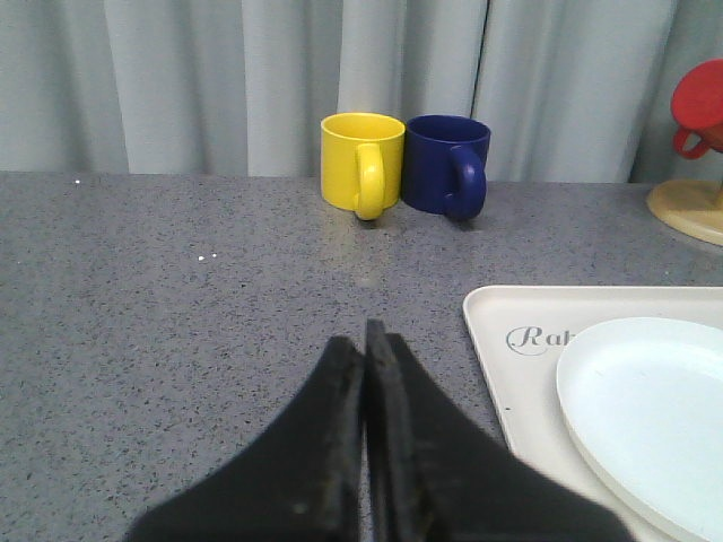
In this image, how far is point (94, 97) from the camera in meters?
0.639

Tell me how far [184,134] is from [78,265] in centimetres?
22.1

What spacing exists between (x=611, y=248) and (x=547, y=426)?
26.0cm

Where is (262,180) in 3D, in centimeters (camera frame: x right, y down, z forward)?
(-11.7, -7.7, 65.1)

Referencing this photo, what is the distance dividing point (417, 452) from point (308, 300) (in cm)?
37.6

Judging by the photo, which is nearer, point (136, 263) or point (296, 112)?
point (136, 263)

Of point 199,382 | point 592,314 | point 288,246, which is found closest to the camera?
point 199,382

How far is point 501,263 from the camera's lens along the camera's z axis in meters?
0.510

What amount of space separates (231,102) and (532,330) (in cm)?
42.4

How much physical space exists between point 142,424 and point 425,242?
0.301 m

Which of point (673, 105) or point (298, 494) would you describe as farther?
point (673, 105)

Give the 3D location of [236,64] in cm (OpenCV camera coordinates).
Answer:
(-13.9, -20.1, 61.6)

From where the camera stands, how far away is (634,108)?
0.634m

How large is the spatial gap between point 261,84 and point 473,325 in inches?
14.05

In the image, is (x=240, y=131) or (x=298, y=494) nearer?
(x=298, y=494)

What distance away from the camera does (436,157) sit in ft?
1.829

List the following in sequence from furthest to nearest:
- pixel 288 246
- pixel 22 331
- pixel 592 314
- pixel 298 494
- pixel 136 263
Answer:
pixel 288 246 > pixel 136 263 > pixel 592 314 > pixel 22 331 > pixel 298 494

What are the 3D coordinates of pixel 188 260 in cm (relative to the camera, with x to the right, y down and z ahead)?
(-15.4, 1.3, 49.2)

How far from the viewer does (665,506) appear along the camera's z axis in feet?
0.974

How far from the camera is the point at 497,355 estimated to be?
1.302 feet

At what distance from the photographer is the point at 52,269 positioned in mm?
471

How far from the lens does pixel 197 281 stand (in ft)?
1.524

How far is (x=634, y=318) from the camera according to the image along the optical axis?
40.6 centimetres
